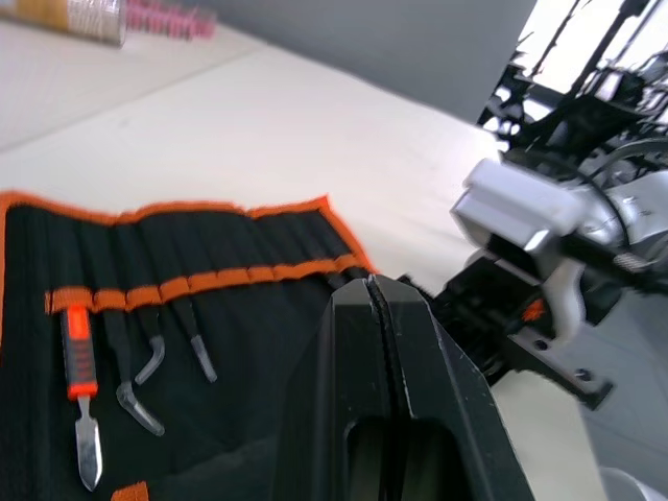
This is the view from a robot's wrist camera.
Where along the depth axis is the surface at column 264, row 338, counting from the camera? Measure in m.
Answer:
Approximately 0.197 m.
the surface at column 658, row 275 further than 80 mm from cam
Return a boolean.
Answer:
true
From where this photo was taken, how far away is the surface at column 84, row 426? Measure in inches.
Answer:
5.8 in or so.
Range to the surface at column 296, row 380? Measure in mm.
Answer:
The surface at column 296, row 380 sits about 64 mm away.
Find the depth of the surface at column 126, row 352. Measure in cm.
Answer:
Looks like 16.8 cm.
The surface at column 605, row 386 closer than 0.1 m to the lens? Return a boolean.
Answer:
false
